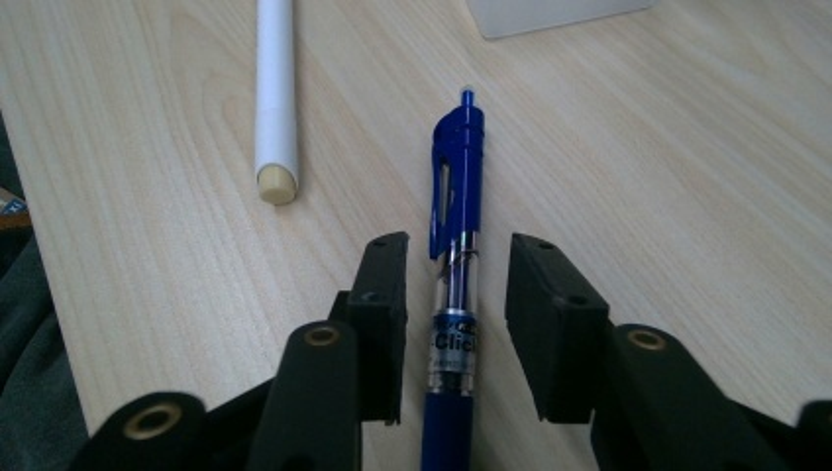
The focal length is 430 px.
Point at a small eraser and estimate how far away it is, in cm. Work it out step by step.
Location: (275, 181)
Edges: (277, 165), (277, 203)
Size in pixels = 203 - 165 = 38 px
Actual size ~ 1.1 cm
Depth = focal length * actual size / size in pixels = 430 * 1.1 / 38 = 12.4 cm
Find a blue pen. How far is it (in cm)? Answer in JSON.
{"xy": [458, 132], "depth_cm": 13.2}
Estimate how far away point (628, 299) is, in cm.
12.1
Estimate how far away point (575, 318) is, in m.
0.069
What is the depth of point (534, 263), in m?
0.082
